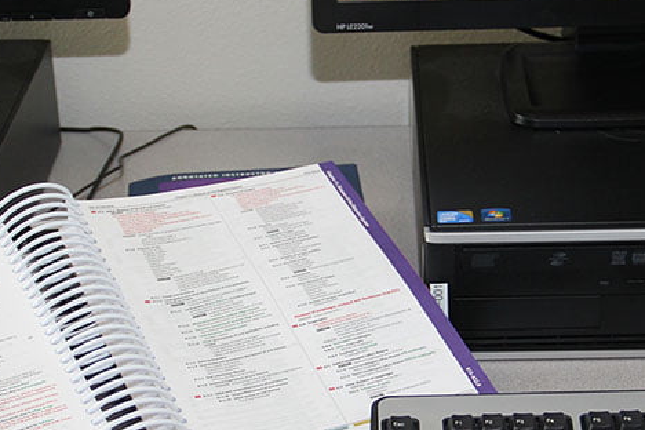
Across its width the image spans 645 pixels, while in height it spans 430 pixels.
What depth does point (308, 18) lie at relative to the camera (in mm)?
1283

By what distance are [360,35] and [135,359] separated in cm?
54

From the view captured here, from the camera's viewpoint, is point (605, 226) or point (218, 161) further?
point (218, 161)

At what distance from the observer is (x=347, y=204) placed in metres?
1.06

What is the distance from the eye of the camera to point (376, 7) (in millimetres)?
1049

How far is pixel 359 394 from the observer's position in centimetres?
87

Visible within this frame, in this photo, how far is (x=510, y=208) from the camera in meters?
0.94

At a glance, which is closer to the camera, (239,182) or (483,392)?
(483,392)

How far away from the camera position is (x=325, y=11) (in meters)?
1.05

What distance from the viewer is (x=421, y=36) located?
131 centimetres

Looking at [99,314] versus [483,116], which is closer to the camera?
[99,314]

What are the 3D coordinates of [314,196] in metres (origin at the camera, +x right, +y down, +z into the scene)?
(-0.01, -0.02, 1.06)

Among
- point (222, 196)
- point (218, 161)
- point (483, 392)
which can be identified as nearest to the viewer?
point (483, 392)

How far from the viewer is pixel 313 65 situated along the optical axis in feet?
4.28

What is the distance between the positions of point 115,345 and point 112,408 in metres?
0.04

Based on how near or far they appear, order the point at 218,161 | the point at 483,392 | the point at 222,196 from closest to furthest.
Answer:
1. the point at 483,392
2. the point at 222,196
3. the point at 218,161

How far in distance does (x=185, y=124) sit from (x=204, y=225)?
12.7 inches

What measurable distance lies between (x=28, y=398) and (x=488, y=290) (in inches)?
13.3

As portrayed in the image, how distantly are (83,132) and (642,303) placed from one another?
62cm

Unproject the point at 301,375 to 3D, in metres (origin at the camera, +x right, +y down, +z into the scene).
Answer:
(-0.01, 0.11, 0.89)

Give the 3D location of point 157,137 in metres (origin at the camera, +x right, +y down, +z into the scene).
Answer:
(-0.16, -0.08, 1.30)

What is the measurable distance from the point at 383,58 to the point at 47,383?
588 mm

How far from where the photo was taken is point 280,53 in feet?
4.26
